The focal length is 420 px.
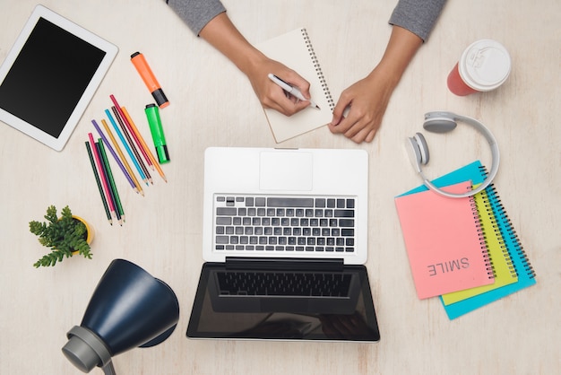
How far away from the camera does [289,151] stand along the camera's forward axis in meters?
0.82

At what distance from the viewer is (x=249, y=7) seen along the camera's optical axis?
886 millimetres

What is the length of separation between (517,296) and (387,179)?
13.3 inches

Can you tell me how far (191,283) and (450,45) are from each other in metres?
0.72

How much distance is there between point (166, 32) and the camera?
2.89 ft

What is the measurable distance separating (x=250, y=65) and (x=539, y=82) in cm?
60

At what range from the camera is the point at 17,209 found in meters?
0.85

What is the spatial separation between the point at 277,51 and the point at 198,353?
629 millimetres

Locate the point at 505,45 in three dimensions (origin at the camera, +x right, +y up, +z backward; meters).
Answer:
(0.47, 0.30, -0.87)

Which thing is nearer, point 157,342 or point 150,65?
point 157,342

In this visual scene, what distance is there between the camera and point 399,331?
811mm

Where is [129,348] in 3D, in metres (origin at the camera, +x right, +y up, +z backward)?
(-0.21, -0.22, -0.57)

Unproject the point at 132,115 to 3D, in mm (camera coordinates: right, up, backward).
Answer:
(-308, 150, -867)

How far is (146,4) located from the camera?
0.88 meters

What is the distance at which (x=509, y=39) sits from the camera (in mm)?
869

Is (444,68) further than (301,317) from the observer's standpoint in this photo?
Yes

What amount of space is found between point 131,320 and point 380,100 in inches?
23.7

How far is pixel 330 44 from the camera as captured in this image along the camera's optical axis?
88 centimetres

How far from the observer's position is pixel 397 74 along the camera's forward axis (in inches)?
33.2

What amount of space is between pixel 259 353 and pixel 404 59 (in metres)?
0.65

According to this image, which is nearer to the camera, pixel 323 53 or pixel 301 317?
pixel 301 317
